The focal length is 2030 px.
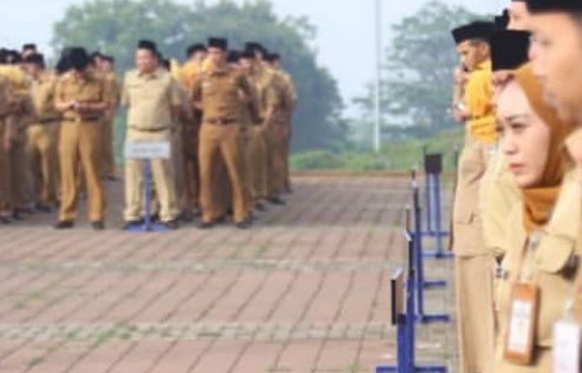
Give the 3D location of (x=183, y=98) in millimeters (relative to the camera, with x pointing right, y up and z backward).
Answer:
(-1183, 974, -22506)

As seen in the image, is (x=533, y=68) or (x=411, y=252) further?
(x=411, y=252)

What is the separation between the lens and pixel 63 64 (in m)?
22.2

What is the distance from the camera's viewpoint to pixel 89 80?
869 inches

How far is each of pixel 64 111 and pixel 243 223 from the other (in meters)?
2.24

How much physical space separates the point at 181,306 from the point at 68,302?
3.08 ft

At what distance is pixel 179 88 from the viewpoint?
22.2 m

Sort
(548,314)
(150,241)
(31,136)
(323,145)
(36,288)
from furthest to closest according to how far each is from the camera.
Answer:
(323,145), (31,136), (150,241), (36,288), (548,314)

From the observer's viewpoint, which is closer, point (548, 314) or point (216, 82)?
point (548, 314)

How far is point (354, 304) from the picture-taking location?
14.5 meters

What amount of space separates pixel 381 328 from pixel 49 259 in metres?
5.85

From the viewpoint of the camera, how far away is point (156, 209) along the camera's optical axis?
905 inches

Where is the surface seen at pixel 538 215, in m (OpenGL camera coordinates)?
(0.56, -0.07, -4.59)

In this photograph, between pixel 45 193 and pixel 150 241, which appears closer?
pixel 150 241

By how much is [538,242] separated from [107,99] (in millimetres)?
18723

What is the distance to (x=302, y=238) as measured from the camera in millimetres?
20395

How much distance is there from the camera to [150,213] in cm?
2169

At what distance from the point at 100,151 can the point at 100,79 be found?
969 mm

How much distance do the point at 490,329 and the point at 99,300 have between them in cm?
511

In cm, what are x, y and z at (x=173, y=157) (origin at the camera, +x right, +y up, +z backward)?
(-130, 31, -2243)

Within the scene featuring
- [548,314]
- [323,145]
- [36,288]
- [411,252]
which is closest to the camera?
[548,314]

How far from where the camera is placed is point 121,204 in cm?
2540

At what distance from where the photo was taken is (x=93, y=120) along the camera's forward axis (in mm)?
21785
